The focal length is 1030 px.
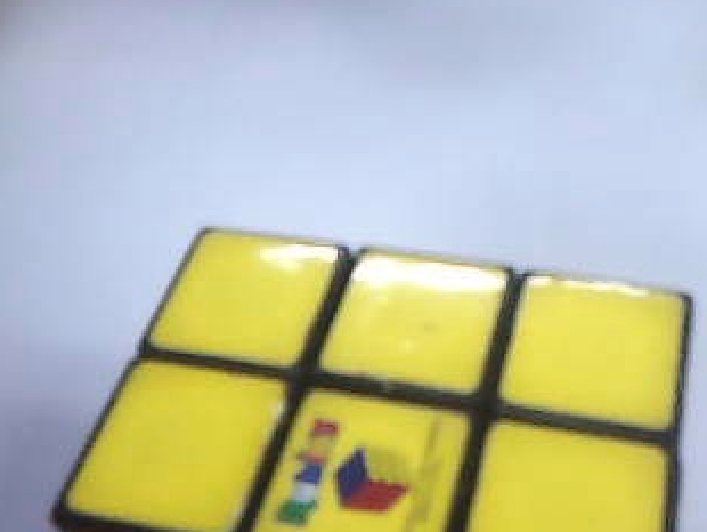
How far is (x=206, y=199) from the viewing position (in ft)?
0.738

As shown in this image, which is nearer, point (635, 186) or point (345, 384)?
point (345, 384)

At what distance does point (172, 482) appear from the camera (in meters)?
0.097

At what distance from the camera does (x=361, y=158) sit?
0.769 feet

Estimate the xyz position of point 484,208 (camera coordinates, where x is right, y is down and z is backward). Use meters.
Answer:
(0.029, -0.012, -0.225)

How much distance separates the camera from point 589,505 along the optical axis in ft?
0.298

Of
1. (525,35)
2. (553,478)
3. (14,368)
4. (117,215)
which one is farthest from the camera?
(525,35)

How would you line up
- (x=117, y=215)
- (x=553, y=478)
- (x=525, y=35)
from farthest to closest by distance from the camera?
(x=525, y=35) > (x=117, y=215) > (x=553, y=478)

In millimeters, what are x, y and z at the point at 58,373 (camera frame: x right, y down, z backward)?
(-53, 19, -196)

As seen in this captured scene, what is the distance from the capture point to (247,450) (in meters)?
0.099

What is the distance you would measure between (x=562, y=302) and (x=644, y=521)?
0.97 inches

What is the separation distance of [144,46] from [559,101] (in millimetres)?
104

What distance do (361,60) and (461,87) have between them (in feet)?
0.087

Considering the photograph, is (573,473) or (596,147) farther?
(596,147)

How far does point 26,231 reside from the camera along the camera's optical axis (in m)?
0.218

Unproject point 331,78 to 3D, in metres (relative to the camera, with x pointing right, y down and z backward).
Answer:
(-0.005, -0.046, -0.253)

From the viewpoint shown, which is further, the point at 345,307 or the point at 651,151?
the point at 651,151

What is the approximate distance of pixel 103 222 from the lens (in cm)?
22.0

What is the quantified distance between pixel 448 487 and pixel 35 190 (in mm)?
156

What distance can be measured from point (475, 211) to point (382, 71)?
52 millimetres

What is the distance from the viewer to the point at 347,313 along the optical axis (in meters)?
0.109

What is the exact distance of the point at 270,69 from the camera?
25.5 cm

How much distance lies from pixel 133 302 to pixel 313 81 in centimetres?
7.6
